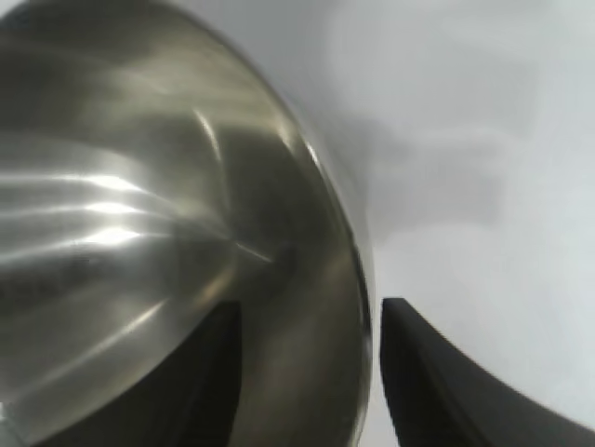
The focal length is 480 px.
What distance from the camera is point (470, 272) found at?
184 millimetres

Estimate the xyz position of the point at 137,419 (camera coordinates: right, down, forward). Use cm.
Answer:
(-2.4, 3.0, 7.0)

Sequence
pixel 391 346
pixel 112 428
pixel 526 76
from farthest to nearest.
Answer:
1. pixel 526 76
2. pixel 391 346
3. pixel 112 428

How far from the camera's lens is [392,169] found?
0.185 metres

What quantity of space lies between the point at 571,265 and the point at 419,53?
95mm

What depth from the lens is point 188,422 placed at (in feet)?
0.236

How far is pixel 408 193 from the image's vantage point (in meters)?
0.185

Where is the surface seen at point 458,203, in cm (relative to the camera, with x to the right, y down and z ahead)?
(6.0, -0.4, 18.1)

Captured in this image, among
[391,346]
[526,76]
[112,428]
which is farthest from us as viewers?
[526,76]

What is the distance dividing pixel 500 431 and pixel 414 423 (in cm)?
3.0

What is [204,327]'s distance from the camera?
102 mm

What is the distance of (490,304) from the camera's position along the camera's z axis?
0.185m

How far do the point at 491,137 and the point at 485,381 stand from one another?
0.117 metres

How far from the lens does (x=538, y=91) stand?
166mm

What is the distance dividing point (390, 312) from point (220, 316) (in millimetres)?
38

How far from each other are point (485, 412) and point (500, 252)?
0.395 feet

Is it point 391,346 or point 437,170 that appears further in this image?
point 437,170

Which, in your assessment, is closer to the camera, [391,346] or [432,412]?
[432,412]

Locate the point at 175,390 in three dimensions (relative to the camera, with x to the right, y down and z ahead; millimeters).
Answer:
(-21, 29, 79)

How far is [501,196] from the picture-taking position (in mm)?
177

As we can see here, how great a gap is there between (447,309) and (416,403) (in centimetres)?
10.2

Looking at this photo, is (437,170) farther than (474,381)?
Yes

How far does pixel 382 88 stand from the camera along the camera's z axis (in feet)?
0.609
